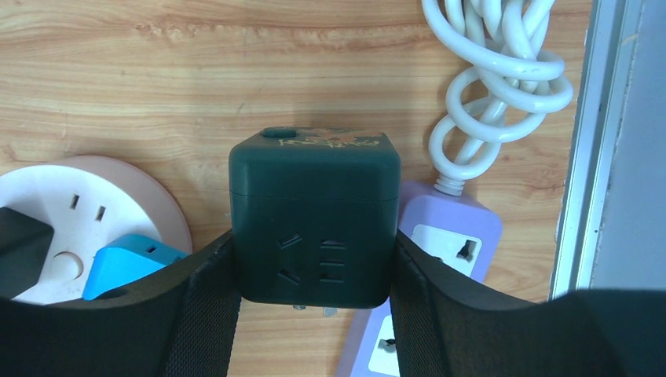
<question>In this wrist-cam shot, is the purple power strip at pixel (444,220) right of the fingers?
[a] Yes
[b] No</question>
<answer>a</answer>
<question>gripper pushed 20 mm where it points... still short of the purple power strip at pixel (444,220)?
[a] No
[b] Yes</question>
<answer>a</answer>
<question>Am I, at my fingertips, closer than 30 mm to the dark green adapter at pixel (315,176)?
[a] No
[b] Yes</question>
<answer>a</answer>
